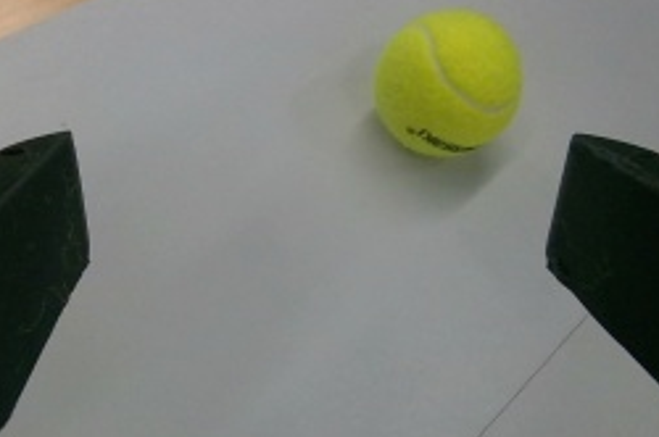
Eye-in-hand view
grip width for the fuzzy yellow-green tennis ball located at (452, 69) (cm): 6.1
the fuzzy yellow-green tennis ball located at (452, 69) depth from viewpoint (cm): 23.5
